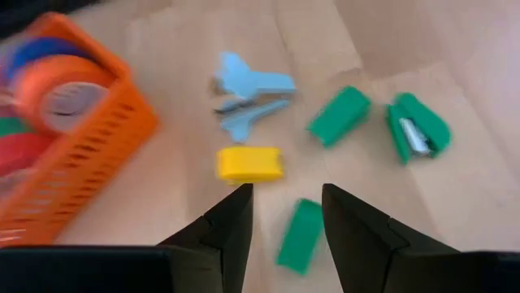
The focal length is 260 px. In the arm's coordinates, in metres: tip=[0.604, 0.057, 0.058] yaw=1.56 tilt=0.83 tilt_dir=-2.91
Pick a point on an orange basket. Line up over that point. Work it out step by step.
Orange basket: pixel (80, 163)
Where the gripper would land: (298, 211)
Offset right in the image ~ -0.131 m
Offset up in the image ~ 0.034 m
Image right, in the arm's axes = (cos(yaw), sin(yaw)) = (cos(1.56), sin(1.56)) = (0.011, 1.000)
Image up, in the arm's axes = (-sin(yaw), cos(yaw)) = (-1.000, 0.011)
Move = offset right * image right + offset up * image up = -0.131 * (0.011, 1.000) + 0.034 * (-1.000, 0.011) = (-0.035, -0.131) m
New position = tip + move = (0.604, 0.057) + (-0.035, -0.131) = (0.569, -0.074) m
Length of the move = sqrt((-0.035)**2 + (-0.131)**2) = 0.136 m
Already lined up (within 0.02 m)? 0.136 >= 0.02, so no
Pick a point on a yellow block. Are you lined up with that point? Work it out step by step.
Yellow block: pixel (248, 163)
Where the gripper would land: (298, 211)
Offset right in the image ~ -0.026 m
Offset up in the image ~ 0.029 m
Image right, in the arm's axes = (cos(yaw), sin(yaw)) = (cos(1.56), sin(1.56)) = (0.011, 1.000)
Image up, in the arm's axes = (-sin(yaw), cos(yaw)) = (-1.000, 0.011)
Move = offset right * image right + offset up * image up = -0.026 * (0.011, 1.000) + 0.029 * (-1.000, 0.011) = (-0.029, -0.026) m
New position = tip + move = (0.604, 0.057) + (-0.029, -0.026) = (0.575, 0.031) m
Length of the move = sqrt((-0.029)**2 + (-0.026)**2) = 0.039 m
Lined up (within 0.02 m)? 0.039 >= 0.02, so no
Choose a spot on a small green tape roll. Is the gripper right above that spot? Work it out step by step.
Small green tape roll: pixel (13, 126)
Where the gripper would land: (298, 211)
Offset right in the image ~ -0.180 m
Offset up in the image ~ 0.059 m
Image right, in the arm's axes = (cos(yaw), sin(yaw)) = (cos(1.56), sin(1.56)) = (0.011, 1.000)
Image up, in the arm's axes = (-sin(yaw), cos(yaw)) = (-1.000, 0.011)
Move = offset right * image right + offset up * image up = -0.180 * (0.011, 1.000) + 0.059 * (-1.000, 0.011) = (-0.061, -0.179) m
New position = tip + move = (0.604, 0.057) + (-0.061, -0.179) = (0.543, -0.122) m
Length of the move = sqrt((-0.061)**2 + (-0.179)**2) = 0.189 m
Lined up (within 0.02 m)? 0.189 >= 0.02, so no
